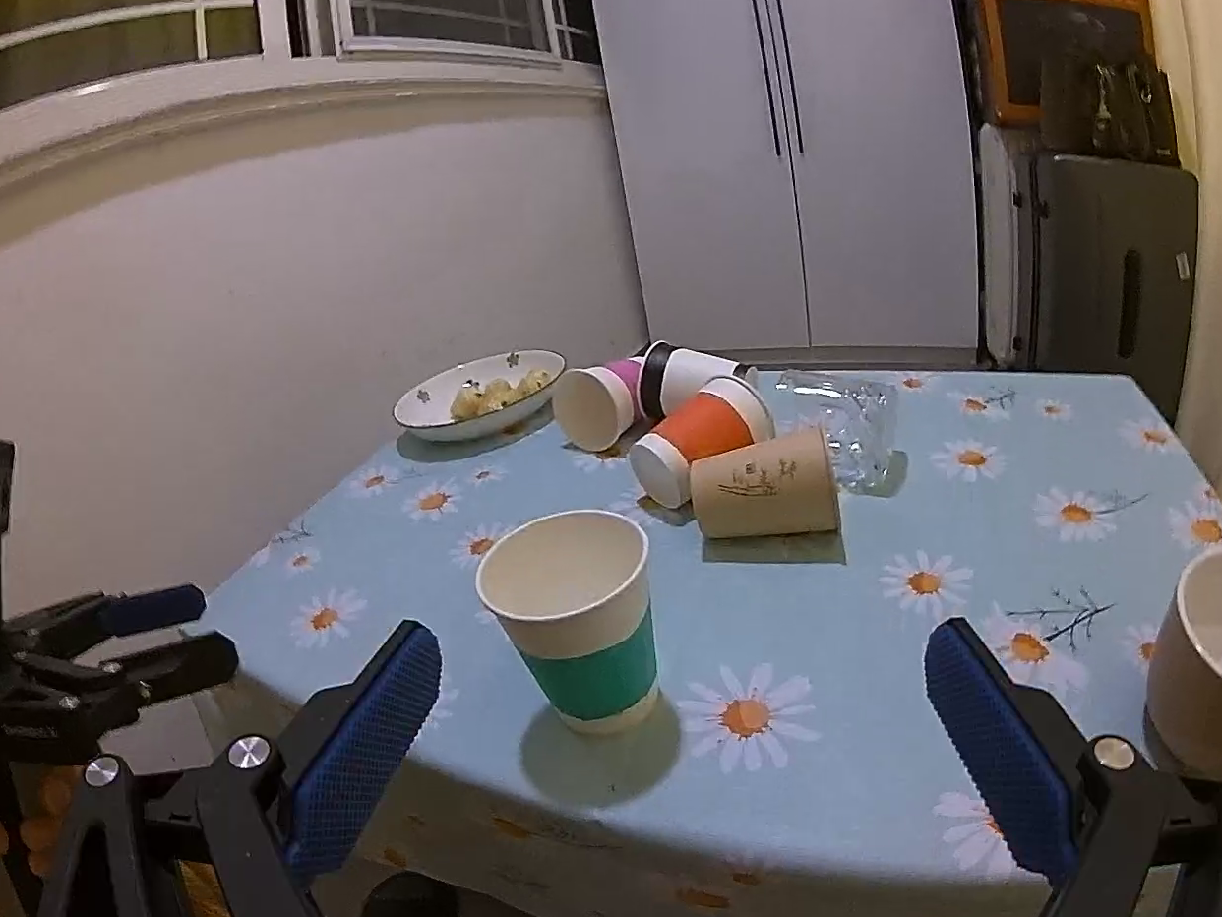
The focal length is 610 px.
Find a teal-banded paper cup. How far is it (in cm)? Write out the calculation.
Pixel: (563, 582)
Endpoints: (503, 628), (651, 618)
Apparent span = sqrt((651 - 503)**2 + (628 - 618)**2) = 148 px
True span ~ 6.2 cm
Distance from the camera = focal length * true span / apparent span = 610 * 6.2 / 148 = 25.6 cm
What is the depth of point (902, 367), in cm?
164.9
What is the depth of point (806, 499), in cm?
35.0
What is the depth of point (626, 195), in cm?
166.7
